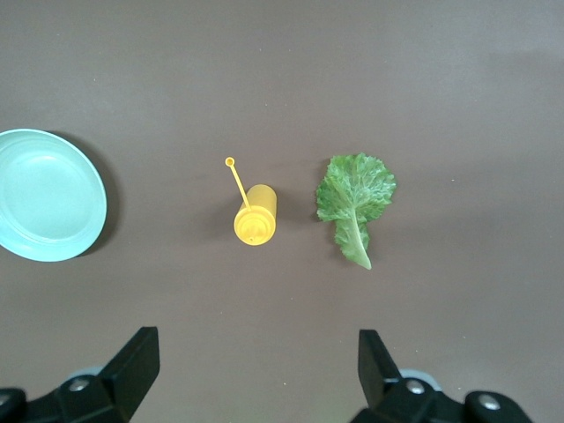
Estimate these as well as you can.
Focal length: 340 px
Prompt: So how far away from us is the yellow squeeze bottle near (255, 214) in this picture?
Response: 38 cm.

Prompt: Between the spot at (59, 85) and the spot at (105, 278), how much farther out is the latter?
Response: 8 cm.

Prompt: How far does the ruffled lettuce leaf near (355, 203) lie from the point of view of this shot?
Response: 50 cm.

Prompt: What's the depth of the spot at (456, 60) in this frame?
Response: 48 cm.

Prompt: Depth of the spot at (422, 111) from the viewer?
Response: 49 cm.

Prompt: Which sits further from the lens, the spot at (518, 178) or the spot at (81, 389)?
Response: The spot at (518, 178).

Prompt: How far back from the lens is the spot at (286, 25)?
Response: 46 cm.

